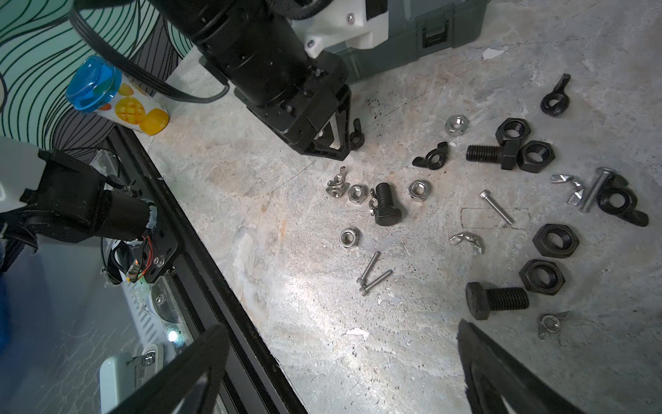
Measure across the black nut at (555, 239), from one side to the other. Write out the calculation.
Real size: about 2.5 cm
Edges: (554, 257), (557, 224)
Size in the image = sqrt((557 - 554)^2 + (257 - 224)^2) = 33 px
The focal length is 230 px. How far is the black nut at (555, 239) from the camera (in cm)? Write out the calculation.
Distance = focal length * real size / size in the image = 230 * 2.5 / 33 = 17.4 cm
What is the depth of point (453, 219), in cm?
22.7
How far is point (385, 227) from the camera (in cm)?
24.9
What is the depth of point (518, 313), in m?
0.190
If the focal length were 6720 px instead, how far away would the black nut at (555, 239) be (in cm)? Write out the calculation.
Distance = focal length * real size / size in the image = 6720 * 2.5 / 33 = 509.1 cm
